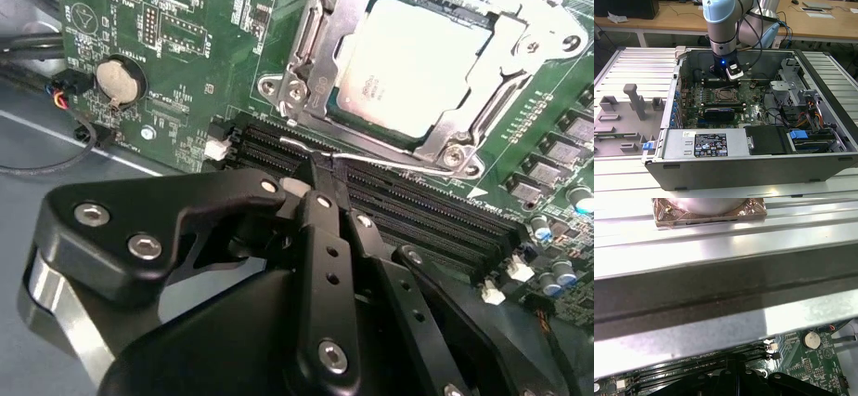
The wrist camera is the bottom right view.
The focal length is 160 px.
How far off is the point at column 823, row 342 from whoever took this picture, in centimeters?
I'd estimate 19.6 cm.
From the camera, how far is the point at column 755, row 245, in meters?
Around 0.234 m.
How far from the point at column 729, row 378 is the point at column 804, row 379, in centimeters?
Close to 13.6 cm.
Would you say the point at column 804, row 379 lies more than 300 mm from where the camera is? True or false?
false
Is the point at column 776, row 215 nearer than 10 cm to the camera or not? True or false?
false
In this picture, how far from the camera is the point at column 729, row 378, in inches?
I'd say 3.7 in.
